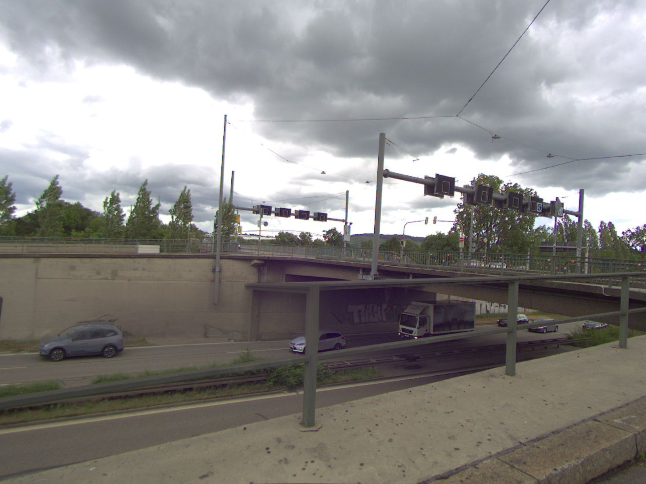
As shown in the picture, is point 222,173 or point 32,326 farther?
point 222,173

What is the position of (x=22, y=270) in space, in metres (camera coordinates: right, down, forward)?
(-20.93, 1.91, 26.66)

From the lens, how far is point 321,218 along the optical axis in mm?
61676

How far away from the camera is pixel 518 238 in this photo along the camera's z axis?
8028 centimetres

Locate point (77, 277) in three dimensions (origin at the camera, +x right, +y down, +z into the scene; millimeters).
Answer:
(-18123, 2531, 28464)

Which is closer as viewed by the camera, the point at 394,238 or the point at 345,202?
the point at 345,202

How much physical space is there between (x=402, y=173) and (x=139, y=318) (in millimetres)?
22032

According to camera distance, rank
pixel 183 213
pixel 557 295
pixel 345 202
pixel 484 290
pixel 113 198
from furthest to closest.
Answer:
pixel 345 202, pixel 183 213, pixel 113 198, pixel 484 290, pixel 557 295

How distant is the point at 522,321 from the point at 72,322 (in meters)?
49.3

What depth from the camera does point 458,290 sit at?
70.5 feet

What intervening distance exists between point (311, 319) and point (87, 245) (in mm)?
21584

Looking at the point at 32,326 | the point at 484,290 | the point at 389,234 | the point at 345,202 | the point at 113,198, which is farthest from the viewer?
the point at 389,234

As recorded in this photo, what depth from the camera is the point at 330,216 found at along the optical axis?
204ft

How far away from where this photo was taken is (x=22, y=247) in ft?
104

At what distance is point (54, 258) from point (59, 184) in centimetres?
1390

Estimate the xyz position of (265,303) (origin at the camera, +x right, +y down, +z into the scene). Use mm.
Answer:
(-5387, 5496, 36770)

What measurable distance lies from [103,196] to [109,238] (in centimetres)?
544

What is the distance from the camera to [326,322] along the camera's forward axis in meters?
40.4

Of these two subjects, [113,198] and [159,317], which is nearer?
[159,317]

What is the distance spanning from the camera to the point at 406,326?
36937 millimetres

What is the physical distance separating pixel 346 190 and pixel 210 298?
1381 inches

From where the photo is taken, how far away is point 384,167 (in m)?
25.0

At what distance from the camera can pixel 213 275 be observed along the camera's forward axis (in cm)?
3390
